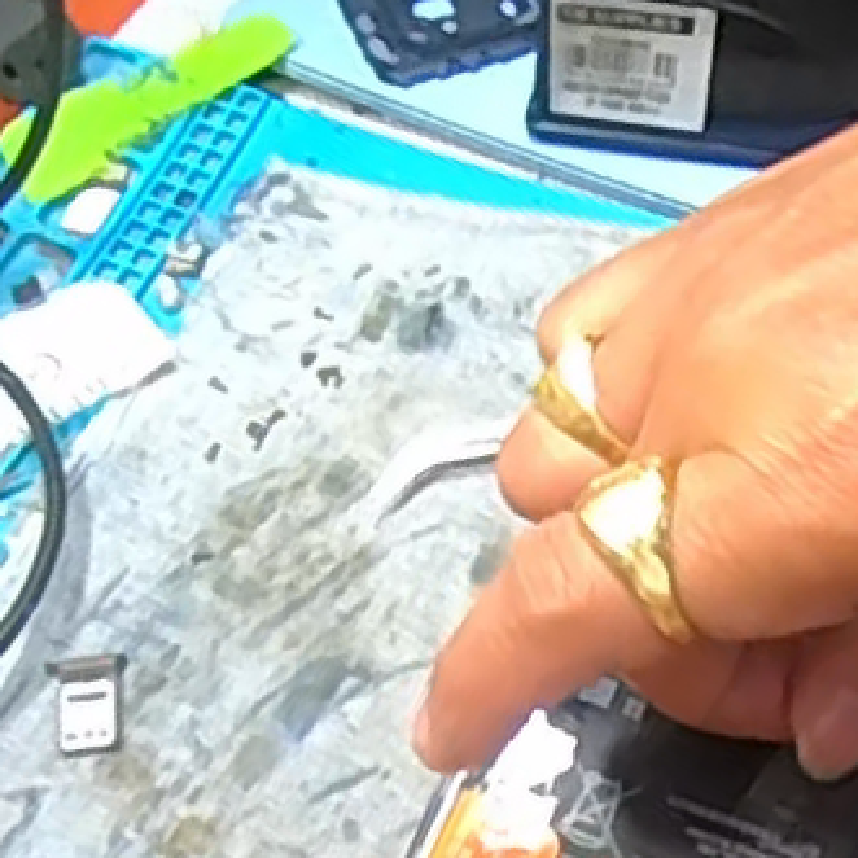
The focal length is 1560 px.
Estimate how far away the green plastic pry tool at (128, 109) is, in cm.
36.7
